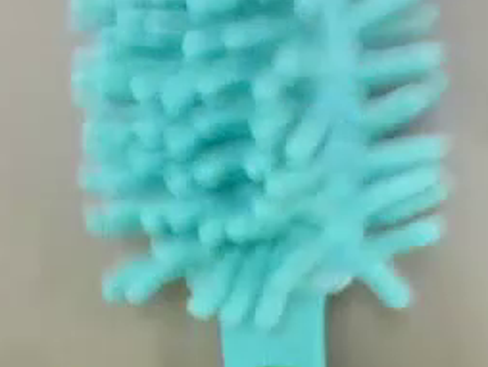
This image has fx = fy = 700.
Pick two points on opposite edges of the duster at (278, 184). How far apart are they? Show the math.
Real size ≈ 12.6 cm
Edges: (83, 200), (446, 171)
Size in the image = √((446 − 83)² + (200 − 171)²) = 364 px
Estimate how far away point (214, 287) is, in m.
0.221
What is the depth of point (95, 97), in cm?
23.0
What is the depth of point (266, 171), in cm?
21.2
